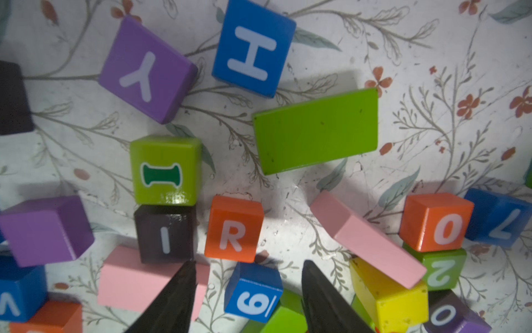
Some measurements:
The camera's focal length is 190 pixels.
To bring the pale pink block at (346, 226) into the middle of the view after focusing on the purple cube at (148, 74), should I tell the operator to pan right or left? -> right
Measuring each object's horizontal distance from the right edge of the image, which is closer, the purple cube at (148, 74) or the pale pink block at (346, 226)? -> the pale pink block
